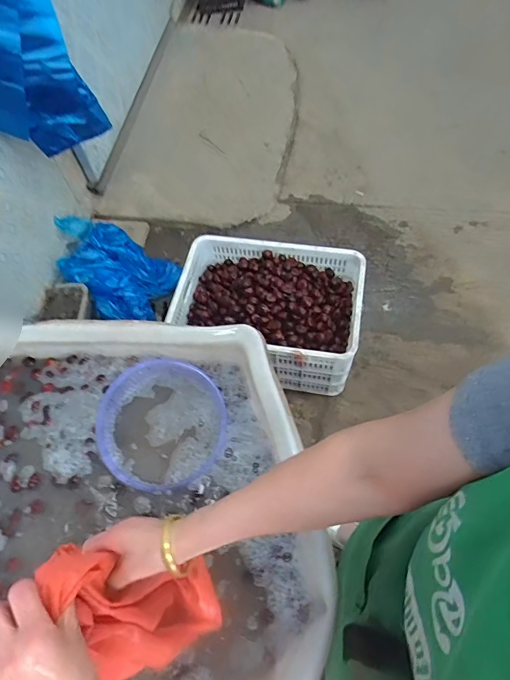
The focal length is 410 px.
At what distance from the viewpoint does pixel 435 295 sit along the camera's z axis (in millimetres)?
1782

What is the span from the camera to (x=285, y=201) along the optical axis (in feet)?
6.873

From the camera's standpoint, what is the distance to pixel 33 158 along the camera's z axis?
1.553 m

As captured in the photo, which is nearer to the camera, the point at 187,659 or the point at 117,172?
the point at 187,659

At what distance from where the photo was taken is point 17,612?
1.164 feet

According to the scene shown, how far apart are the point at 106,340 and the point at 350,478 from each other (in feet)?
2.553

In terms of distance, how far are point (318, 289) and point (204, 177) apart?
105.8 cm

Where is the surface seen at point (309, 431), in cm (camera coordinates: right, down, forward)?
(19.9, 33.5, 150.8)

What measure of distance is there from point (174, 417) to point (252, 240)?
787 mm

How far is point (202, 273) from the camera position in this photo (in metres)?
1.649

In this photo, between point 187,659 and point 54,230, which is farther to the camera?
point 54,230

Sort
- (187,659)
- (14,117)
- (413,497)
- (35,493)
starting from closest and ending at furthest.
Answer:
1. (413,497)
2. (187,659)
3. (35,493)
4. (14,117)

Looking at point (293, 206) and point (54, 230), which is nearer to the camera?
point (54, 230)

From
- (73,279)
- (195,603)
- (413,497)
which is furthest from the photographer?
(73,279)

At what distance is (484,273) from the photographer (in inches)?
70.53

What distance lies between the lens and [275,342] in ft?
4.448

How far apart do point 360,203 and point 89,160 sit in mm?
1295

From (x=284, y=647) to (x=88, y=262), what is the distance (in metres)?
1.504

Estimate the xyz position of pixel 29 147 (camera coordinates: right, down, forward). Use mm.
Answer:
(-813, -697, 1494)

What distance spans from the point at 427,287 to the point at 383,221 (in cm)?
39.1

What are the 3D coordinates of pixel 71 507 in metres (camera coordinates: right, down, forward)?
(-0.399, 0.365, 0.901)

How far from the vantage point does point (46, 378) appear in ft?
3.446

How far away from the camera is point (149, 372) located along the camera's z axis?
1.004 metres
